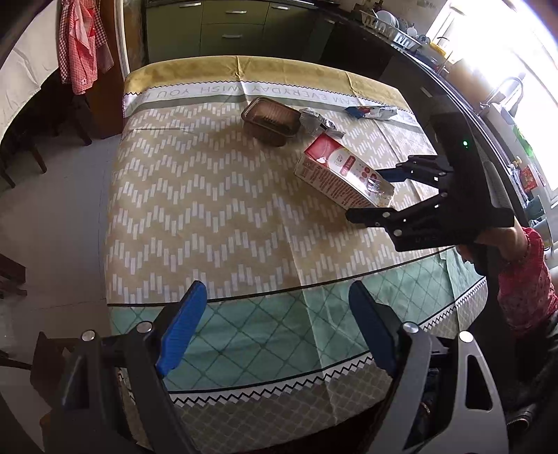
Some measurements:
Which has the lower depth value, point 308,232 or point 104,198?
point 308,232
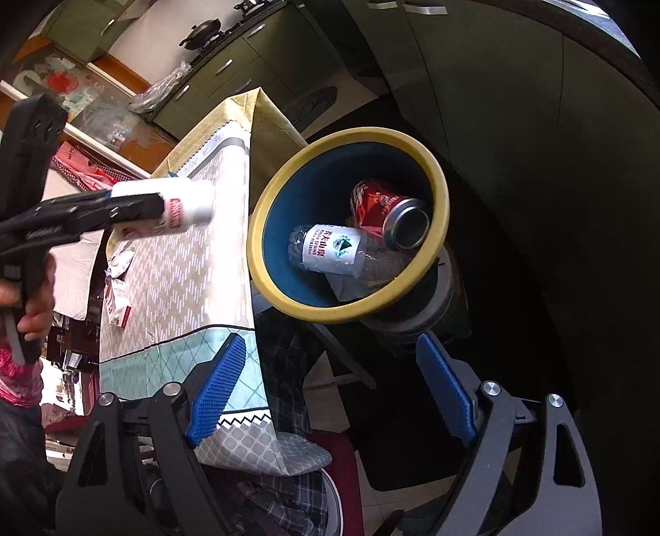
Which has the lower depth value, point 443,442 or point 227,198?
point 227,198
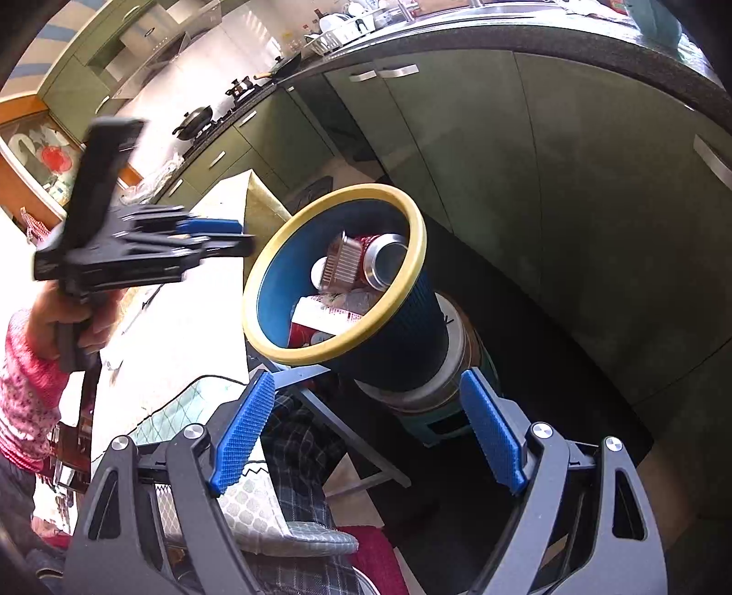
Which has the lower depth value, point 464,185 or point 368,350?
point 368,350
